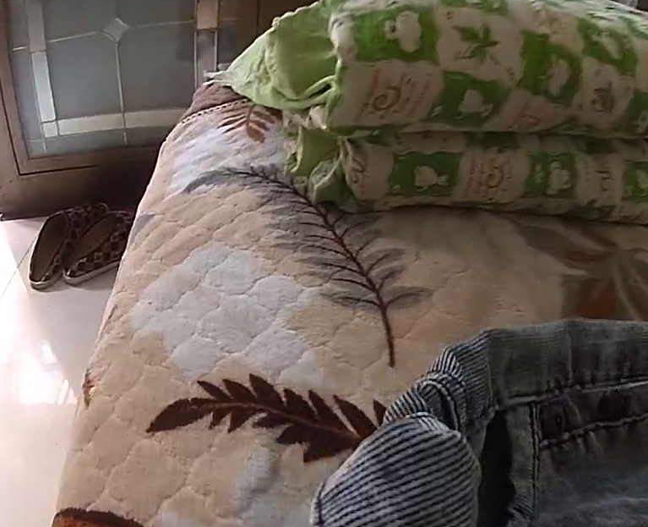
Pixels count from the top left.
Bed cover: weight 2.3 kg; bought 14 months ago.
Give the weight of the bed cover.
2.3 kg
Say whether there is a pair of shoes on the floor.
Yes, a pair of shoes is on the floor beside the bed.
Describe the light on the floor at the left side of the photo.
Bright light reflects off the glossy floor, leaving it washed out in places.
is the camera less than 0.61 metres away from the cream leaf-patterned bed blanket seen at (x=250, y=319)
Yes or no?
yes
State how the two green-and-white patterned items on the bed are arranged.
Stacked on each other
